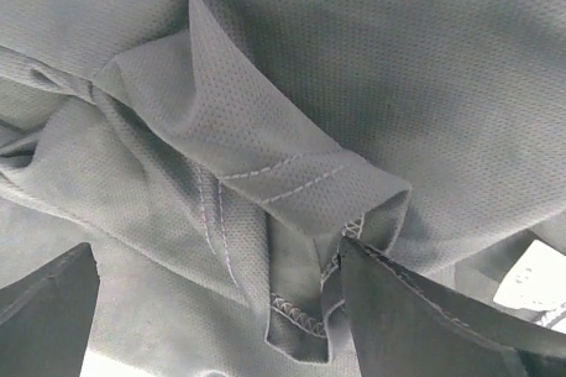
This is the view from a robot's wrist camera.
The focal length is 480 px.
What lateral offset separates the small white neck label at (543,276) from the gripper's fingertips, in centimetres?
right: 11.6 centimetres
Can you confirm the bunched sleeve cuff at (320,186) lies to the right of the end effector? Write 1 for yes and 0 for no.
1
